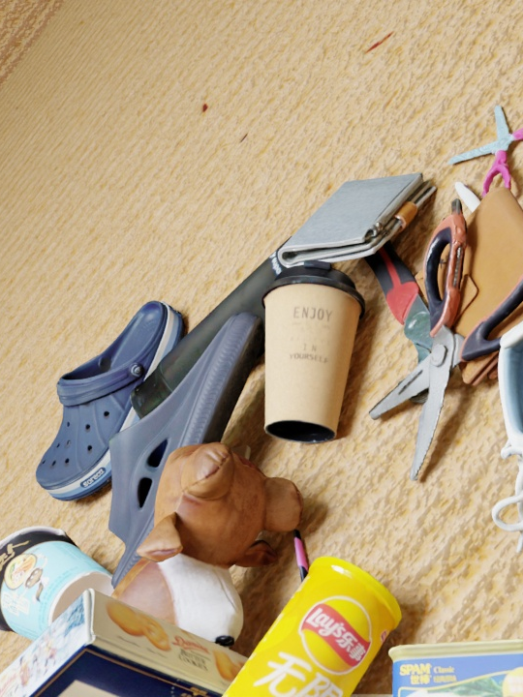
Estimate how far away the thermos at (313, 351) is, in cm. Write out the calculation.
Opposite edges: (313, 261), (313, 443)
Real size parallel to the image plane ~ 15.7 cm
Size in pixels = 443 - 261 = 182 px
Focal length ~ 890 px
Depth = focal length * real size / size in pixels = 890 * 15.7 / 182 = 76.8 cm
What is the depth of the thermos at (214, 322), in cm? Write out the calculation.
Opposite edges: (134, 410), (288, 267)
Real size parallel to the image plane ~ 20.8 cm
Size in pixels = sqrt((288 - 134)**2 + (410 - 267)**2) = 210 px
Depth = focal length * real size / size in pixels = 890 * 20.8 / 210 = 88.2 cm
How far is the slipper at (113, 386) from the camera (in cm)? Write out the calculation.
Opposite edges: (153, 301), (53, 498)
Real size parallel to the image plane ~ 24.8 cm
Size in pixels = sqrt((153 - 53)**2 + (498 - 301)**2) = 221 px
Depth = focal length * real size / size in pixels = 890 * 24.8 / 221 = 99.9 cm
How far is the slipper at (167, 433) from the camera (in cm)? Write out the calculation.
Opposite edges: (257, 317), (116, 588)
Real size parallel to the image plane ~ 27.2 cm
Size in pixels = sqrt((257 - 116)**2 + (588 - 317)**2) = 305 px
Depth = focal length * real size / size in pixels = 890 * 27.2 / 305 = 79.4 cm
